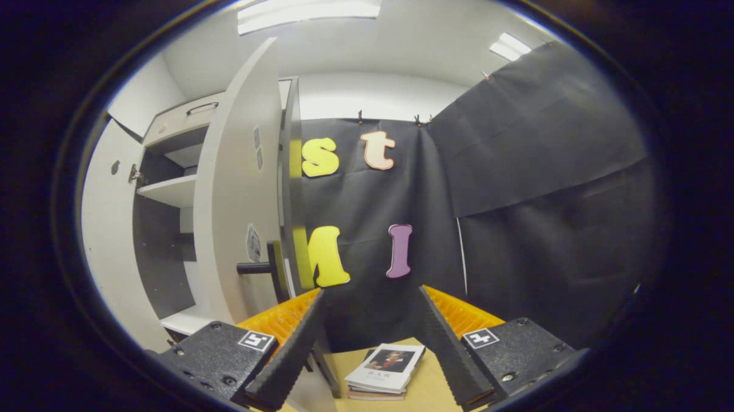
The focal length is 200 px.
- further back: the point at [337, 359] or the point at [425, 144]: The point at [425, 144]
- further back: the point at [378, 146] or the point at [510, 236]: The point at [378, 146]
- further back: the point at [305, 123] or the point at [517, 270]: The point at [305, 123]
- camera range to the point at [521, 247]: 614 millimetres
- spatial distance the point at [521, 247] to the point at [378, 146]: 889 millimetres
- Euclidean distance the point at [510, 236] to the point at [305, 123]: 1219 millimetres
